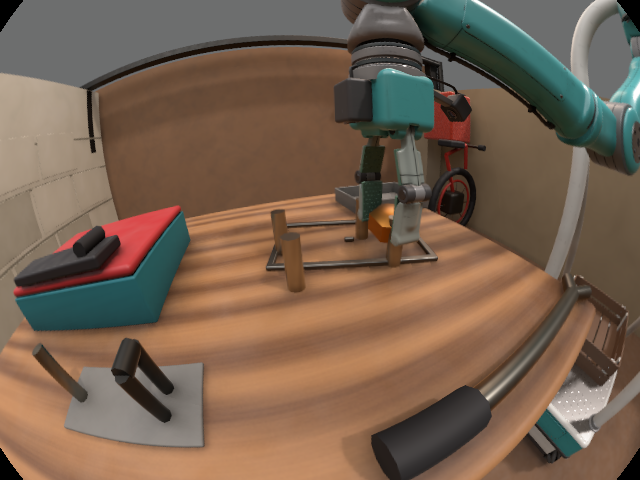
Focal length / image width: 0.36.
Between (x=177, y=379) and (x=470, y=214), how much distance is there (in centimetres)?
248.4

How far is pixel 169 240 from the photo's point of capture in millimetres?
223

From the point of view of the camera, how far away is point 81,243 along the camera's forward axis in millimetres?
110

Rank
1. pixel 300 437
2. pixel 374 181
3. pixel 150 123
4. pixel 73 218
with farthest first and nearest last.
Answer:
pixel 150 123 → pixel 73 218 → pixel 374 181 → pixel 300 437

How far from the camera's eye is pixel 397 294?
182mm

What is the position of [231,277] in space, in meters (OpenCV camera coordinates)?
(-0.090, 0.038, 0.219)

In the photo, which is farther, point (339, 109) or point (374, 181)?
point (374, 181)

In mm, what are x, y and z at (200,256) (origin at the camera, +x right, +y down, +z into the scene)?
(-151, 21, 263)

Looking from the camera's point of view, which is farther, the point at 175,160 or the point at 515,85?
the point at 175,160

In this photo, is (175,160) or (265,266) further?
(175,160)

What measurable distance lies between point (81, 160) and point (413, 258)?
2.424 meters

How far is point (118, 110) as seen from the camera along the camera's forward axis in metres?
1.374

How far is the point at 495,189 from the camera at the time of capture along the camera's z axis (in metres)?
1.752

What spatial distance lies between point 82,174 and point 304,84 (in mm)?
2242

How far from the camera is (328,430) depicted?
0.087 metres

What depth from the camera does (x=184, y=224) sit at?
288 mm

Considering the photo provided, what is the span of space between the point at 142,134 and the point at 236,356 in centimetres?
245.8

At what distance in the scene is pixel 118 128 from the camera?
1450 millimetres

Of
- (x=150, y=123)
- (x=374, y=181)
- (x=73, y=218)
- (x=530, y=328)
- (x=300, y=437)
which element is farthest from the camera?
(x=150, y=123)

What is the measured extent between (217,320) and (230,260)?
99 mm

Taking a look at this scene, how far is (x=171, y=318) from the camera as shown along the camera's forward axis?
6.37 inches

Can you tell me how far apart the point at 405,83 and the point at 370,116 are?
3.9cm

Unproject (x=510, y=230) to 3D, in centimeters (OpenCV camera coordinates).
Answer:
(181.6, -9.1, 166.4)
